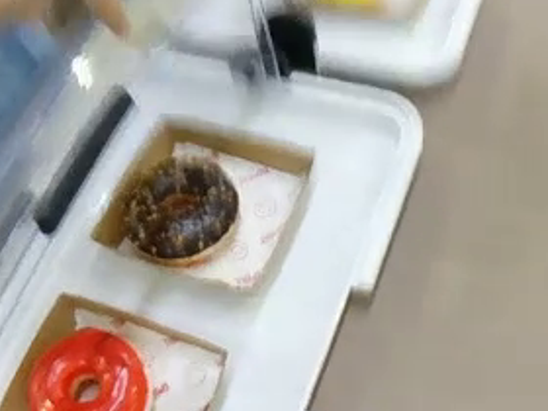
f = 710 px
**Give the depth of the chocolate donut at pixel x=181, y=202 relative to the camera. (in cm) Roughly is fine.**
55 cm

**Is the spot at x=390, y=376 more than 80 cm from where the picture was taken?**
no

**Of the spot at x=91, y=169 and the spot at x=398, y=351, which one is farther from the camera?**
the spot at x=398, y=351

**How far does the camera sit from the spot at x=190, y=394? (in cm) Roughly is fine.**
48 cm

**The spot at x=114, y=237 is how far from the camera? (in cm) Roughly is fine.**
55 cm

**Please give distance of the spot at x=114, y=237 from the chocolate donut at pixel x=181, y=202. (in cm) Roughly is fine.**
6 cm

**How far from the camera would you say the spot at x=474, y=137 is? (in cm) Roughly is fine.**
58 cm

